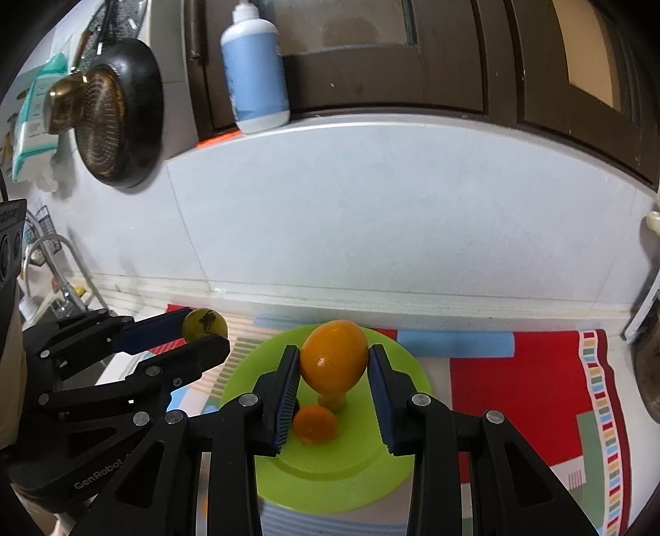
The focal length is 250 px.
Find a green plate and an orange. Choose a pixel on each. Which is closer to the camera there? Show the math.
Green plate: pixel (351, 471), depth ≈ 17.9 cm
Orange: pixel (335, 350), depth ≈ 10.4 cm
Comparison: 10.4 < 17.9
Closer: orange
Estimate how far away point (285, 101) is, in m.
0.203
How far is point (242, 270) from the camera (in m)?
0.315
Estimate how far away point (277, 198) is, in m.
0.243
